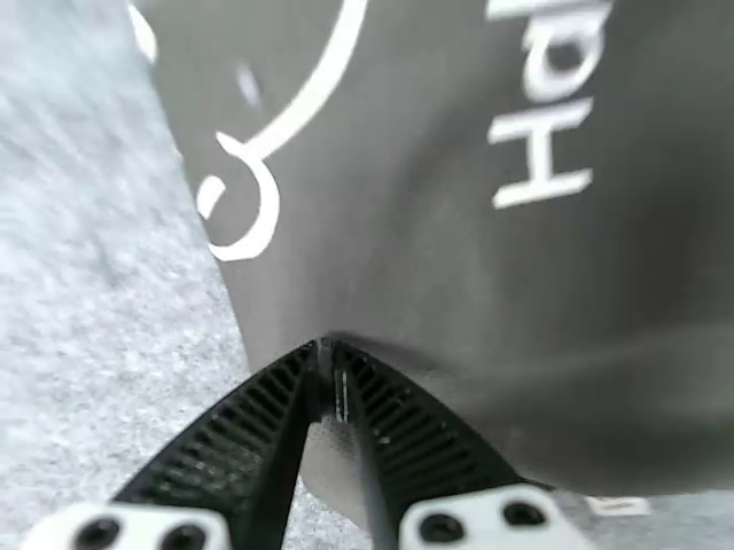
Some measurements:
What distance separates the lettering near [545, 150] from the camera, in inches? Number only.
4
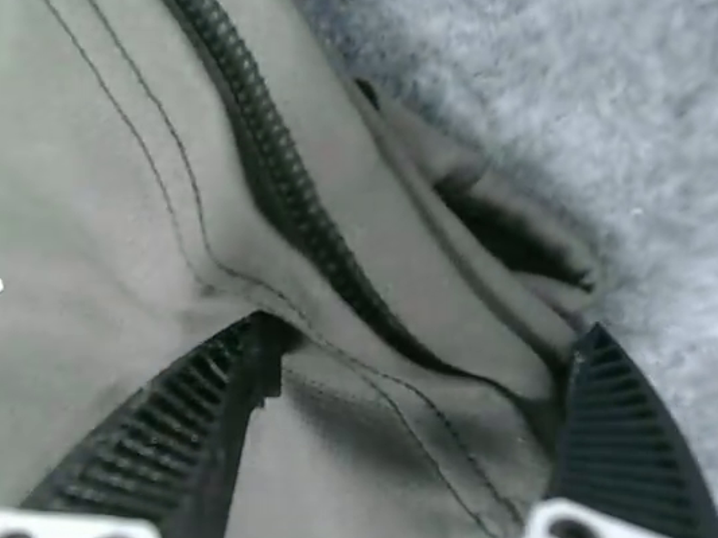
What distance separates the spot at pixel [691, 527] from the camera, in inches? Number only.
3
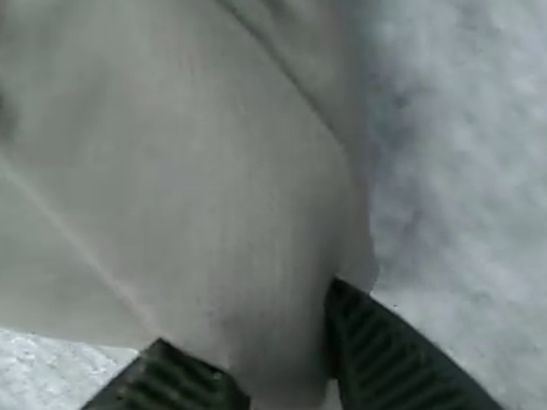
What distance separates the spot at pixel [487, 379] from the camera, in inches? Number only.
8
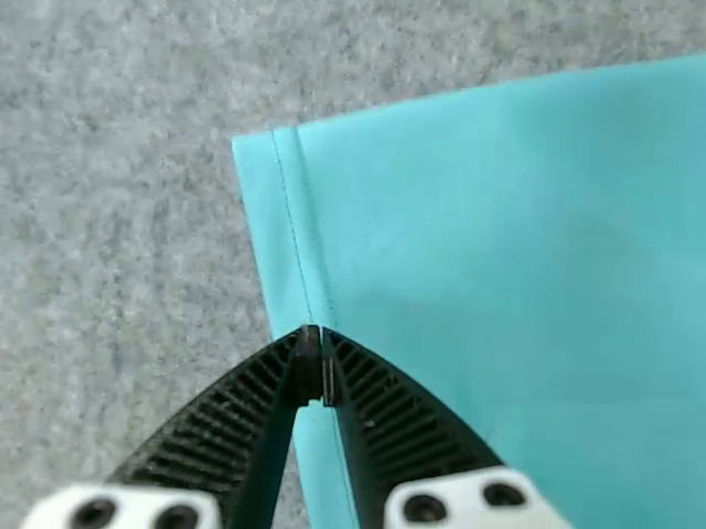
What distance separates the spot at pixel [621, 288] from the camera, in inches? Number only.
6
